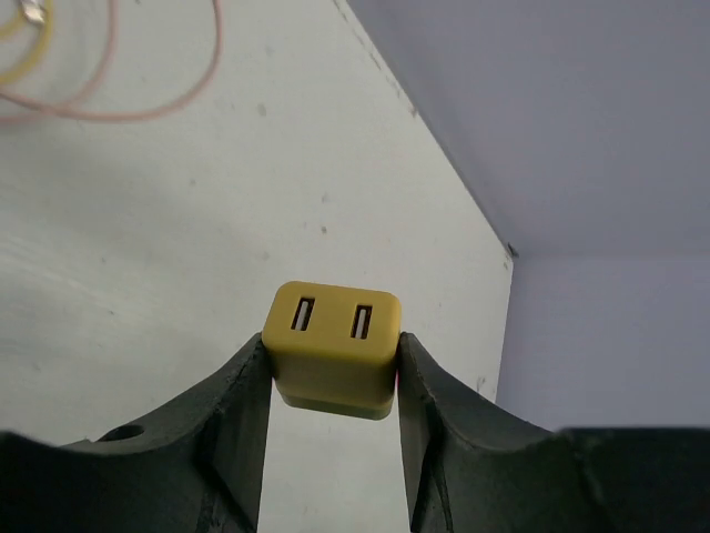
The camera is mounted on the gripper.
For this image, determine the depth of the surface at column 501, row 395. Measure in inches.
31.6 in

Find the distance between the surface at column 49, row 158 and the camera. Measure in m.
0.203 m

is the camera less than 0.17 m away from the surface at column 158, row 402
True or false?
False

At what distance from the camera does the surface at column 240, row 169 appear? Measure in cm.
29.7 cm

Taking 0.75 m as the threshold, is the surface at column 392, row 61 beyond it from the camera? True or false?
False

